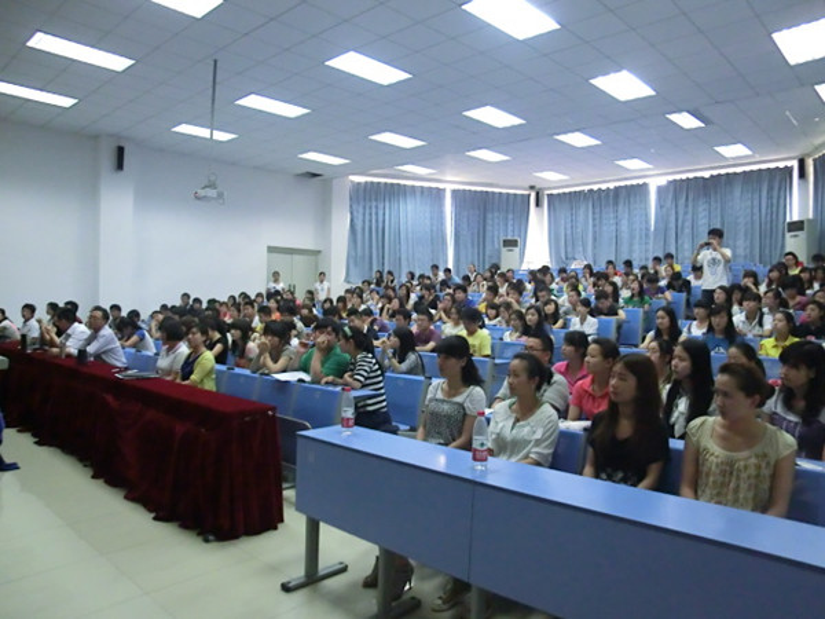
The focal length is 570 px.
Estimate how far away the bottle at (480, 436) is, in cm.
222.0
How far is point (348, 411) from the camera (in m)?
2.78
